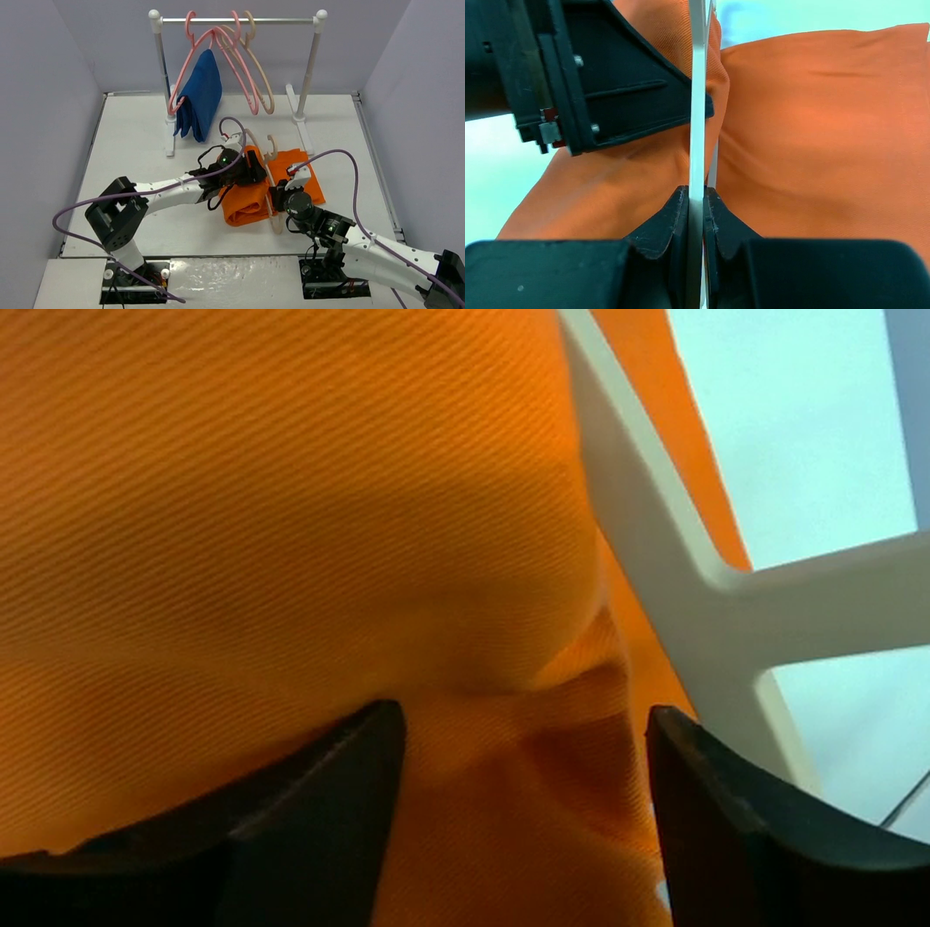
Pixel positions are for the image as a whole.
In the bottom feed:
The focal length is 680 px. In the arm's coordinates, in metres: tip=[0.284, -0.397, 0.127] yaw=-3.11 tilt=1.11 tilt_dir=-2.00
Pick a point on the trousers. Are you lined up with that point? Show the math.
Trousers: pixel (264, 475)
Where the gripper would land if it went straight down: (508, 716)
Offset right in the picture ≈ -0.064 m
Offset up in the picture ≈ 0.037 m
Picture right, in the arm's axes = (cos(yaw), sin(yaw)) = (cos(-3.11), sin(-3.11)) = (-1.000, -0.032)
Picture up, in the arm's axes = (-sin(yaw), cos(yaw)) = (0.032, -1.000)
Move = offset right × picture right + offset up × picture up = -0.064 × (-1.000, -0.032) + 0.037 × (0.032, -1.000) = (0.065, -0.035) m
New position = tip + move = (0.284, -0.397) + (0.065, -0.035) = (0.349, -0.432) m
Length of the move = √(0.065² + (-0.035)²) = 0.074 m
Lined up (within 0.02 m)? 0.074 ≥ 0.02, so no
